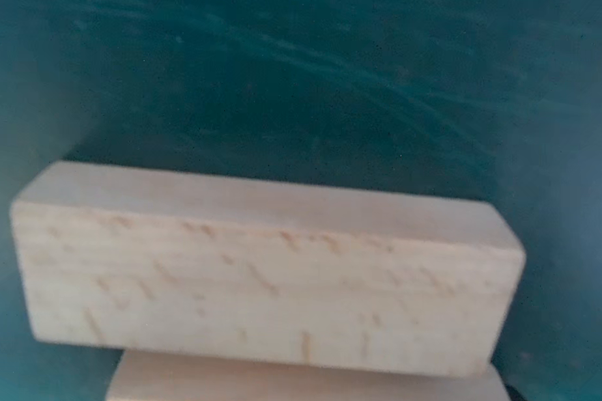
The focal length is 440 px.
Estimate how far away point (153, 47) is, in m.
0.068
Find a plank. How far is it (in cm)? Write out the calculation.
Pixel: (173, 262)
Edge pixels: (15, 247), (512, 295)
Span in pixels = √((512 − 15)² + (295 − 247)²) = 499 px
Real span ≈ 7.5 cm
Depth = focal length × real span ÷ span in pixels = 440 × 7.5 ÷ 499 = 6.6 cm
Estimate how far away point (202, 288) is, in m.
0.067
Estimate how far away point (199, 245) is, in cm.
6.4
